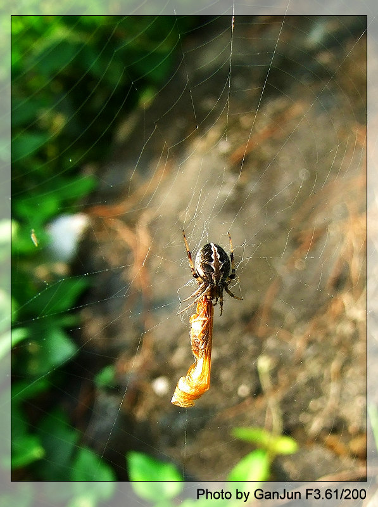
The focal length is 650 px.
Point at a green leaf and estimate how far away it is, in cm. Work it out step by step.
Location: (57, 296)
Opposite edges: (24, 311), (87, 281)
Span in the image = sqrt((87 - 24)^2 + (311 - 281)^2) = 70 px
True span ≈ 3.0 cm
Depth = focal length * true span / span in the image = 650 * 3.0 / 70 = 27.9 cm
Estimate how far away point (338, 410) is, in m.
0.307
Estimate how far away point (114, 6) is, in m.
0.275
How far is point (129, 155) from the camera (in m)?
0.317
